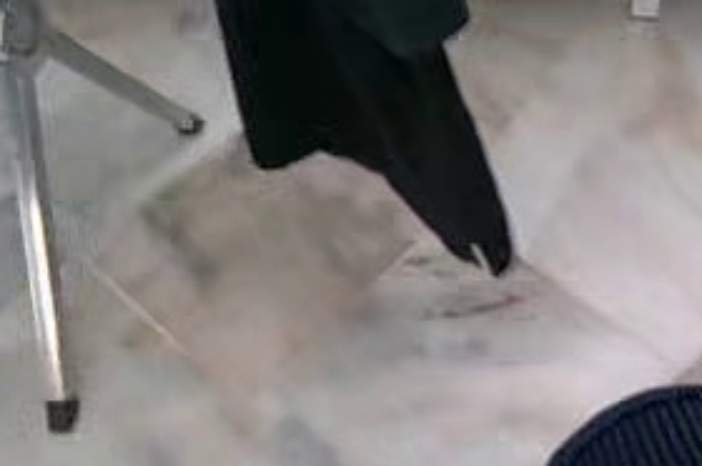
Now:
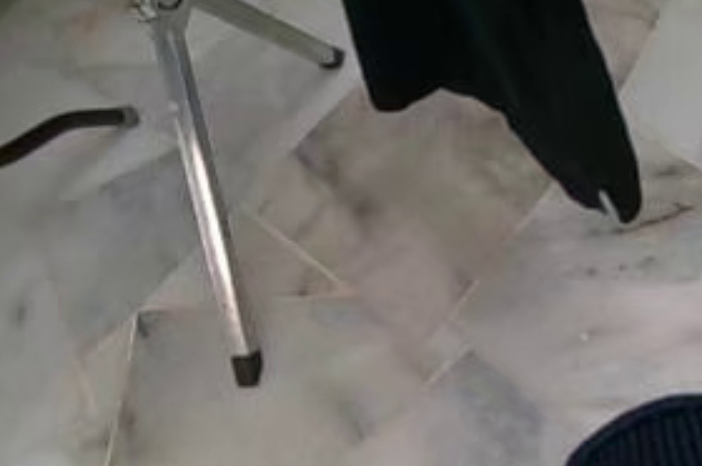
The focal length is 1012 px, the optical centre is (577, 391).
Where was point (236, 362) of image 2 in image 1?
[51, 406]
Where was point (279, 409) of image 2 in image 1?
[89, 456]
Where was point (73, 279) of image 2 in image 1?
out of view
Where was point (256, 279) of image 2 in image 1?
[83, 327]
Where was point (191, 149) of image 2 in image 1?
[29, 192]
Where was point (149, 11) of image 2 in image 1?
[0, 54]
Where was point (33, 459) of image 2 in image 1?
out of view
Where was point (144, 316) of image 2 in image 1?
out of view
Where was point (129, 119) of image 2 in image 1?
out of view
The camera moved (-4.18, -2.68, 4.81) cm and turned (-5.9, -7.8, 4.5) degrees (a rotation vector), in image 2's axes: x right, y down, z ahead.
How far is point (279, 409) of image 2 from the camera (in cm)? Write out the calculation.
Match in image 1: (89, 456)
Lens distortion: small
With the camera's turn undone = (89, 456) rotated by (5.9, 7.8, -4.5) degrees = (253, 382)
Disparity in y = 382 − 409 = -27 px
Pixels from centre = 382 − 391 = -9 px
Depth = (focal length × move down − pixels from centre × move ahead) ÷ disparity = (1012 × (-2.68) − (-9) × 4.81) ÷ (-27) = (-2712.16 − (-43.29)) ÷ (-27) = -2668.87 ÷ (-27) = 98.8 cm
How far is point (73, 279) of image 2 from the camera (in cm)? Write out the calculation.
Match in image 1: out of view, so can't triangulate
Depth by eye ≈ 113.5 cm
